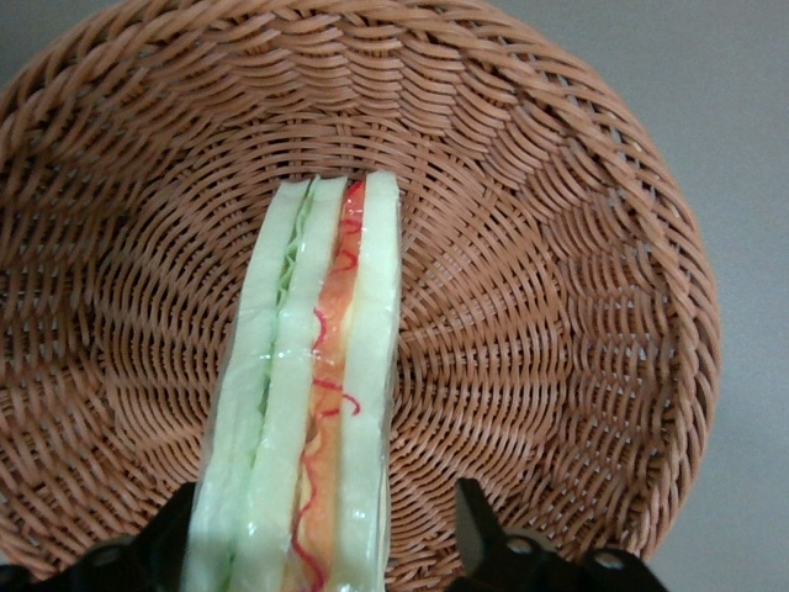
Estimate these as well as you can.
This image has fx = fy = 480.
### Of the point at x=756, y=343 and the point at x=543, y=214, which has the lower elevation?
the point at x=756, y=343

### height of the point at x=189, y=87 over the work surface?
32 mm

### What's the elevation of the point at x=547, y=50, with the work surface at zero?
54 mm

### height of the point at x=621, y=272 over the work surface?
35 mm

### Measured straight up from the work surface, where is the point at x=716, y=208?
0 mm

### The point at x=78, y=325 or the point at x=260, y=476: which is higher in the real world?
the point at x=260, y=476

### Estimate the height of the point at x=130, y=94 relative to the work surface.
38 mm

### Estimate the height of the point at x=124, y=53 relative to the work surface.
51 mm

